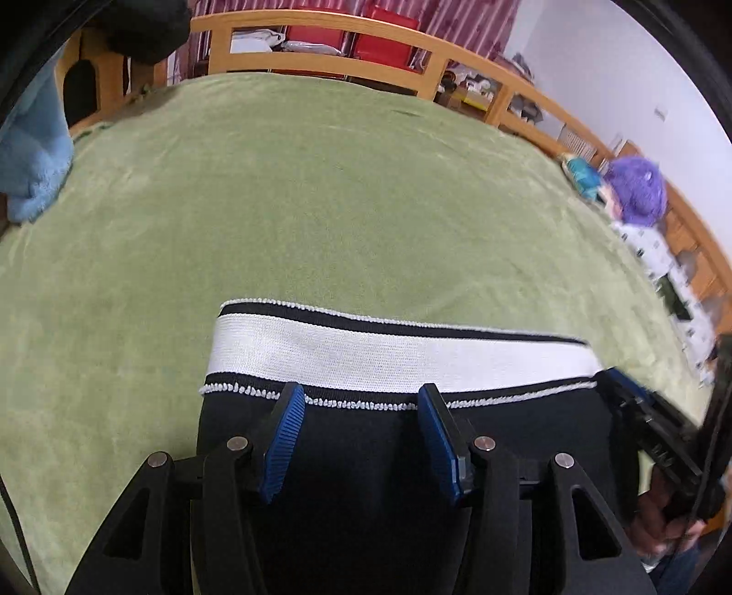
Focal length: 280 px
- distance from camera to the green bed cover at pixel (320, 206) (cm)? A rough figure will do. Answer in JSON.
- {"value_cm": 26}
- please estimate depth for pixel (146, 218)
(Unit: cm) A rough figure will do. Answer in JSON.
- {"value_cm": 20}
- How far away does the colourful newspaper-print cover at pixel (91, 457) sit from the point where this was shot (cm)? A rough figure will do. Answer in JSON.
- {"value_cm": null}
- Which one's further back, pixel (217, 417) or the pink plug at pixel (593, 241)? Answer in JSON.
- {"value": null}
